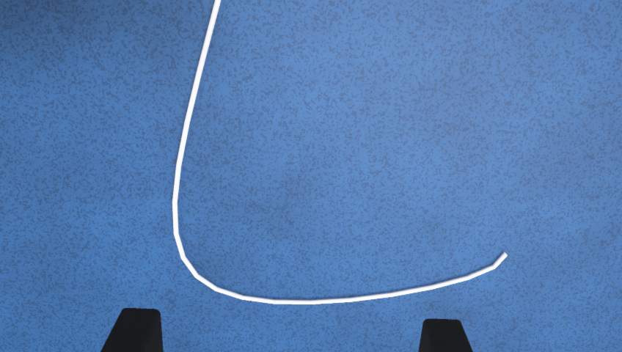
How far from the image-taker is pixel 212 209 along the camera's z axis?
1.149 ft

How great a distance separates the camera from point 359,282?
14.66 inches

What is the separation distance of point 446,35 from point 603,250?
7.40 inches

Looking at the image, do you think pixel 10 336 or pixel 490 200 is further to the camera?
pixel 10 336

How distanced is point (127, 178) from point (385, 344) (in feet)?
0.712

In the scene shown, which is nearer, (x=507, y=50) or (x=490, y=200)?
(x=507, y=50)

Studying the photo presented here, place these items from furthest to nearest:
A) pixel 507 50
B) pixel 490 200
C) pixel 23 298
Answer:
pixel 23 298
pixel 490 200
pixel 507 50

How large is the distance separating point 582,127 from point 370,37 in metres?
0.146

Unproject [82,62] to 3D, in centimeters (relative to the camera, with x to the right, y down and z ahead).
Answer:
(-13.4, -6.7, 31.4)

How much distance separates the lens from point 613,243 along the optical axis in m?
0.364

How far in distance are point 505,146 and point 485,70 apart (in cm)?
5.1

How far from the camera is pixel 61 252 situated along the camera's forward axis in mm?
360

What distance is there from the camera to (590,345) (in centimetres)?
39.5

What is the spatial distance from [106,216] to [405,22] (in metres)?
0.225

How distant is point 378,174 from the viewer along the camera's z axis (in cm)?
34.3

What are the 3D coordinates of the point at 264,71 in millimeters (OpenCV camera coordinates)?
(-28, -62, 317)

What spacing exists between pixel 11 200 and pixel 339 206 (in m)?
0.213

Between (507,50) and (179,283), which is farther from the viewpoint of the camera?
(179,283)

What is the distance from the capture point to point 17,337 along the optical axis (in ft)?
1.264

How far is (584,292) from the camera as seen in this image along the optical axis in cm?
37.8

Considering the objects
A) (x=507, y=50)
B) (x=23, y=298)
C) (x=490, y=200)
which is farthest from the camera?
(x=23, y=298)

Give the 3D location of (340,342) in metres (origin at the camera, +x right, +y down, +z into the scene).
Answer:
(0.022, 0.122, 0.391)

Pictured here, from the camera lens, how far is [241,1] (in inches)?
11.92
